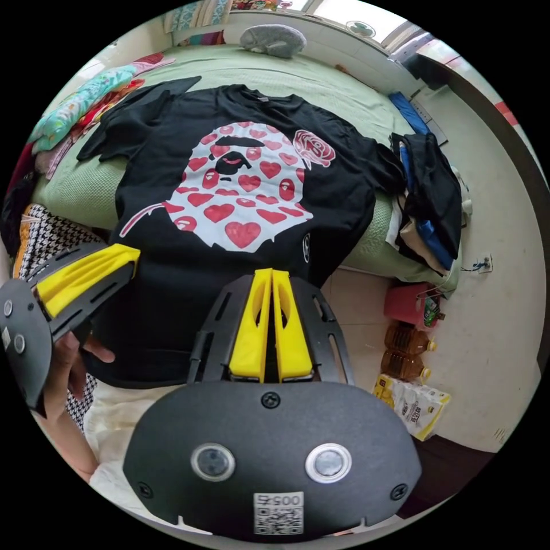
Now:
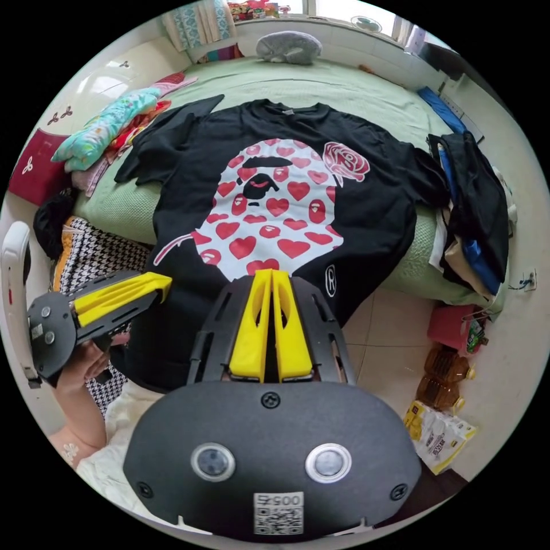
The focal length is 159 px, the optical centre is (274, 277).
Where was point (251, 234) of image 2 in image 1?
[225, 204]
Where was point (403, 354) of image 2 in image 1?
[363, 332]
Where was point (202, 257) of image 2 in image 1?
[176, 224]
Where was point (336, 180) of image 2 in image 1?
[304, 164]
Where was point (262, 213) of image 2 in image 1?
[234, 188]
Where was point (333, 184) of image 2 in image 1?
[302, 166]
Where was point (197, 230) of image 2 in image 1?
[167, 201]
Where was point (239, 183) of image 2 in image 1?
[211, 159]
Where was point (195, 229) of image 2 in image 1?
[165, 200]
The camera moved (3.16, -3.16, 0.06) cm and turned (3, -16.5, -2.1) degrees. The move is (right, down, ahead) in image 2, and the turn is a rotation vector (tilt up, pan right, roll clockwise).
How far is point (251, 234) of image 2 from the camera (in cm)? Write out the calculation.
Same point in image 1: (225, 204)
Lens distortion: too large to triangulate
Depth by eye ≈ 22.0 cm
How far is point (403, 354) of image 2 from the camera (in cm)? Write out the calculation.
Same point in image 1: (363, 332)
Lens distortion: too large to triangulate
Depth by eye ≈ 65.1 cm
